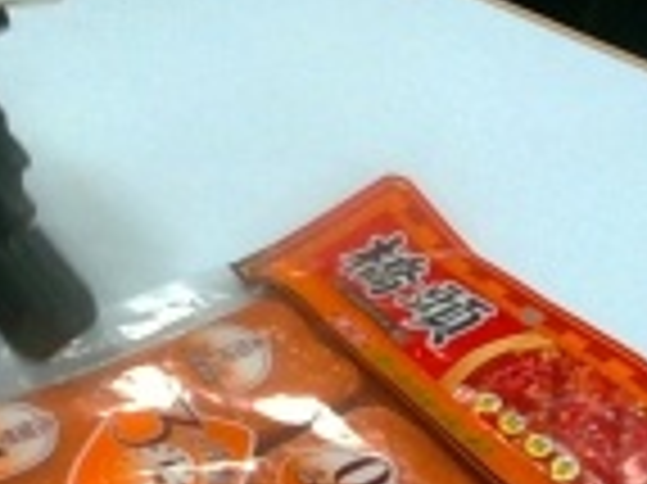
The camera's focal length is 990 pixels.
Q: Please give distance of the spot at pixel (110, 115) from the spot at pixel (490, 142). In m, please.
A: My estimate is 0.202 metres.
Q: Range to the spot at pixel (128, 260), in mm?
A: 419 millimetres.
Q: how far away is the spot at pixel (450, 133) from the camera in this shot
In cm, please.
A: 52.1 centimetres or so.
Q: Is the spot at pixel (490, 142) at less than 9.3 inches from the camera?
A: No
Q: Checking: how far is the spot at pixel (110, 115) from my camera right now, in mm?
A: Depth: 524 millimetres.
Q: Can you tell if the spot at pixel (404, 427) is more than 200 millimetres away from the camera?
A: Yes
